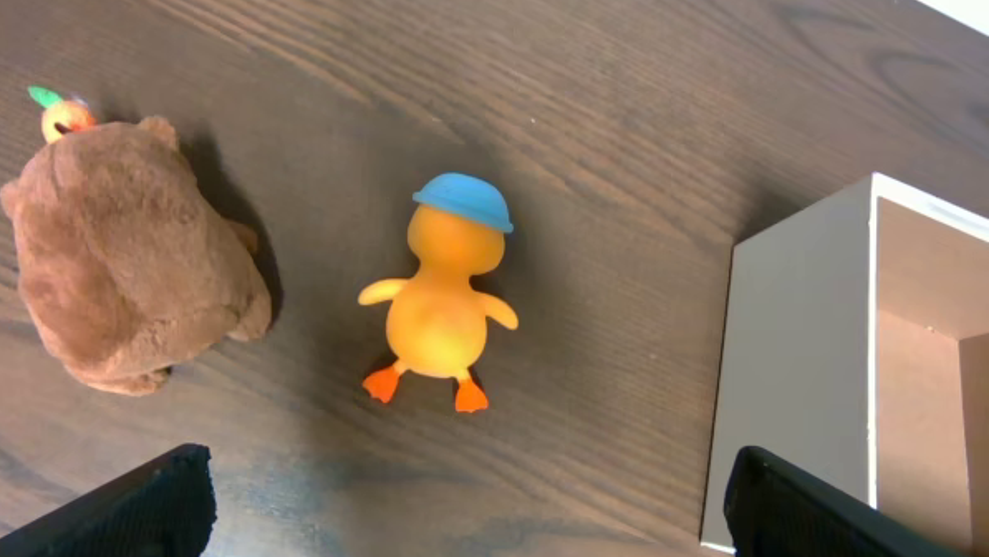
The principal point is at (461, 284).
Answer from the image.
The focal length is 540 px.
If the gripper had to move its fingertip point to the brown plush, what x, y, z displacement in inches along the camera axes (x right, y down, z forward) would that be? Answer: (-4.7, -1.7, 3.8)
